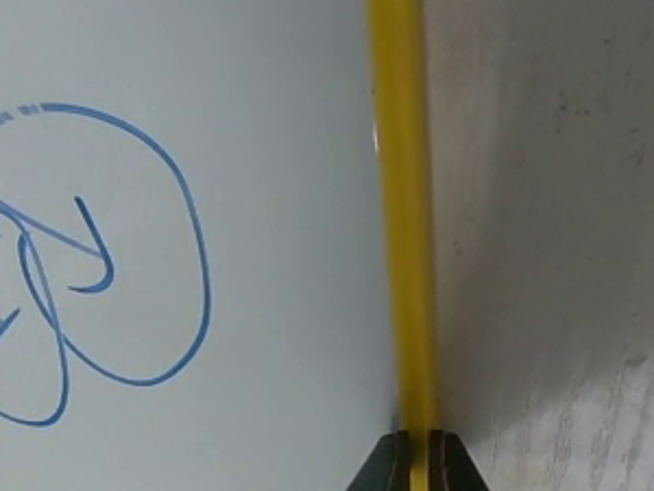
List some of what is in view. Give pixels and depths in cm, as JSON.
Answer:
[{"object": "whiteboard", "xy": [53, 36], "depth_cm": 13.9}]

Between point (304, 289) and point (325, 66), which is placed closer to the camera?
point (325, 66)

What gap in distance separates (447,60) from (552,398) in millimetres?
56

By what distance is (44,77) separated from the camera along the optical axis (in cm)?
14.4

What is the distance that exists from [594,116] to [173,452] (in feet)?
0.379

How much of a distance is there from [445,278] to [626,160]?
0.034m

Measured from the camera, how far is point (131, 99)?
0.138 metres

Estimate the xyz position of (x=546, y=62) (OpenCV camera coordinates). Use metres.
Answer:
(0.028, -0.023, 0.109)

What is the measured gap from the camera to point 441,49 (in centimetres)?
11.4

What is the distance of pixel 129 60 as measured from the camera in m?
0.135

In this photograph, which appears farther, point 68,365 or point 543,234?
point 68,365

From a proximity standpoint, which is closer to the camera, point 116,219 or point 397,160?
point 397,160

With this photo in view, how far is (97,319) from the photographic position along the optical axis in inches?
6.66

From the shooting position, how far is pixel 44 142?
0.495ft

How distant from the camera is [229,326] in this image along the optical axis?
155 mm

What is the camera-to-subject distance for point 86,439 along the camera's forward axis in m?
0.192

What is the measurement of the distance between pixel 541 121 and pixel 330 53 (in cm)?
3.0

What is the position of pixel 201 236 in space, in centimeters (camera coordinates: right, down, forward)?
(-2.1, -0.1, 14.7)
